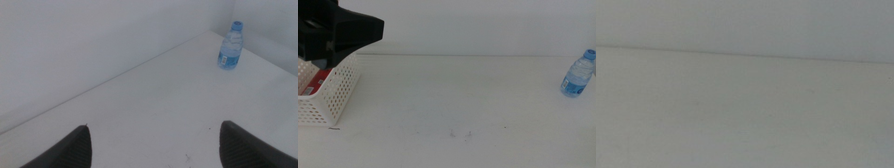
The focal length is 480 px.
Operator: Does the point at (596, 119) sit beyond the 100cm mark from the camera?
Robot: No.
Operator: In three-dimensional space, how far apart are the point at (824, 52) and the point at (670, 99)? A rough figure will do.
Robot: About 22cm.
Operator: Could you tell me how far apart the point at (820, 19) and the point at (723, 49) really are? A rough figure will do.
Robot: About 14cm.
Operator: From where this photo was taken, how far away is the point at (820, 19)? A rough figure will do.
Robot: About 61cm.
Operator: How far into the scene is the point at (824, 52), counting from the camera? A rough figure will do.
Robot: About 63cm.
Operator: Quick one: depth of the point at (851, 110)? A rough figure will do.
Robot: About 51cm.
